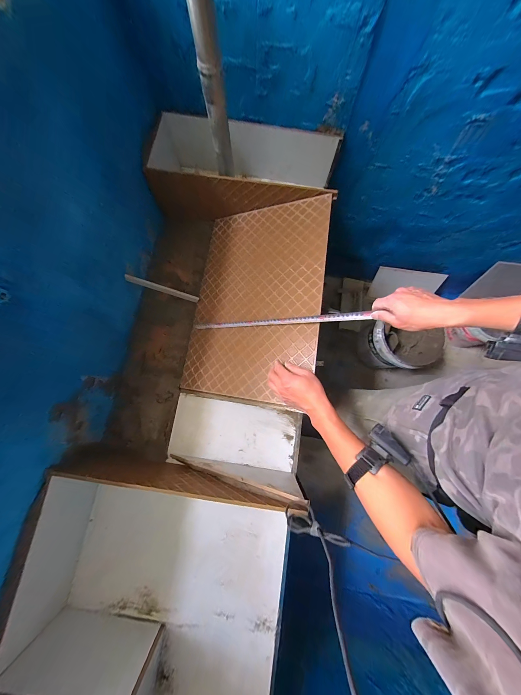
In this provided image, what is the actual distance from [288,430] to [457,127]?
3.251ft

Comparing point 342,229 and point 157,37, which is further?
point 342,229

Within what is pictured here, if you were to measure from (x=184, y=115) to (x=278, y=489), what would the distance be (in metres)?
1.105

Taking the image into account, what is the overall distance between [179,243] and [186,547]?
954 millimetres

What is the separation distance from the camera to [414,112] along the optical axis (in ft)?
2.039

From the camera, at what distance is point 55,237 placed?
0.612 metres

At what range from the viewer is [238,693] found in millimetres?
551

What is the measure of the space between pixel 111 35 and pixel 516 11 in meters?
0.861

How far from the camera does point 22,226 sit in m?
0.558

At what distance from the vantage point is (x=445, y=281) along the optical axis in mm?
1288

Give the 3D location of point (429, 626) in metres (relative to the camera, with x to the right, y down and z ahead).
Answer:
(0.175, 0.288, 0.234)

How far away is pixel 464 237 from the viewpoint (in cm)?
99.8

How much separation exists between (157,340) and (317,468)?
0.985 metres

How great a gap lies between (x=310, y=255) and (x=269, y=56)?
1.608 ft

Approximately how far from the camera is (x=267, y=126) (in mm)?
685

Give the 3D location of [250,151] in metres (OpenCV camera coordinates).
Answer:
(-0.035, -0.657, 0.757)

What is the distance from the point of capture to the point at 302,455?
1176mm

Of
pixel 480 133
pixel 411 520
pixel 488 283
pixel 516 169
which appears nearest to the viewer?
pixel 411 520

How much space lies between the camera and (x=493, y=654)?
156mm

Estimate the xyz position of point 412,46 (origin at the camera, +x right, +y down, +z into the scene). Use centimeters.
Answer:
(34.6, -68.6, 51.5)

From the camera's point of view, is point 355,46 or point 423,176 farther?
point 423,176

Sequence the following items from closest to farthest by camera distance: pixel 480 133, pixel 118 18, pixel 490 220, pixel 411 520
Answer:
pixel 411 520, pixel 118 18, pixel 480 133, pixel 490 220

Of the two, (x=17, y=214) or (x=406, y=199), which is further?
(x=406, y=199)
